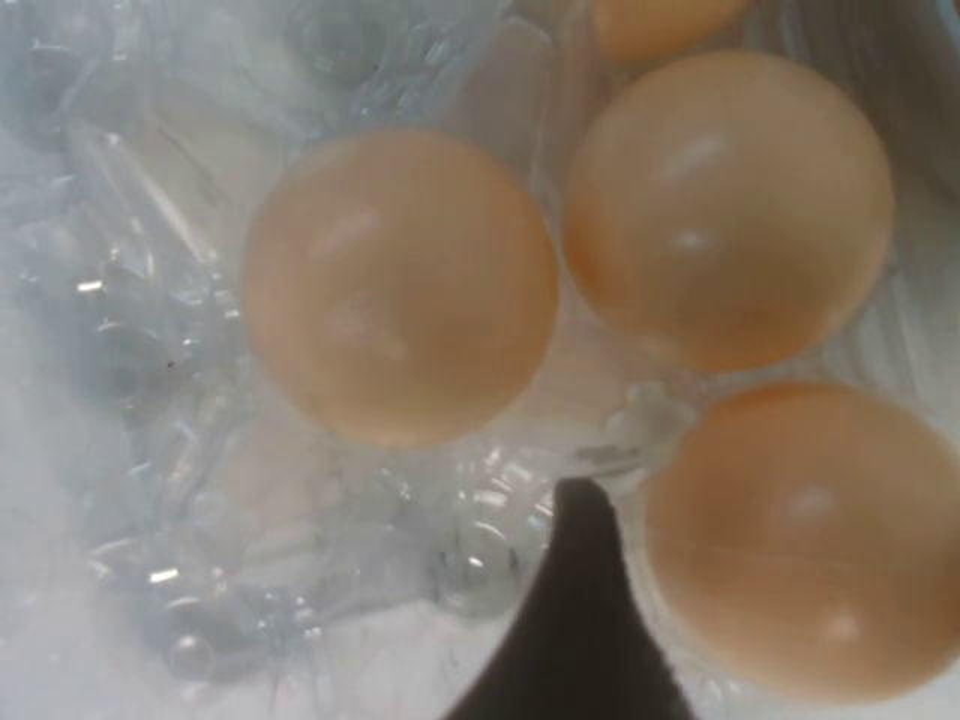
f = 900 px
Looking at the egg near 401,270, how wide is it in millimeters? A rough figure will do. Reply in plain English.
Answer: Something like 41 millimetres.
